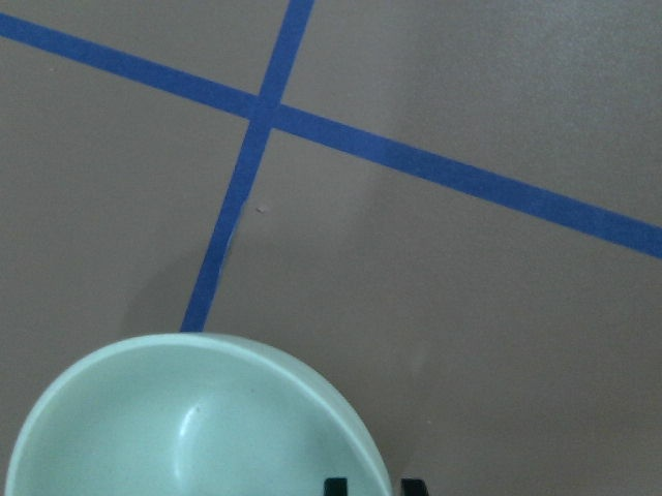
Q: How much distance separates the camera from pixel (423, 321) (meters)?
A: about 0.183 m
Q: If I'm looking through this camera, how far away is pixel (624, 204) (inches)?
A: about 6.5 in
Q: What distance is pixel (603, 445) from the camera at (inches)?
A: about 6.7 in
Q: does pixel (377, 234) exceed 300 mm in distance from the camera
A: no
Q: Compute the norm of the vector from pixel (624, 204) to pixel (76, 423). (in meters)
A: about 0.212 m
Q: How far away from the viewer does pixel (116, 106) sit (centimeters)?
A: about 20.8 cm
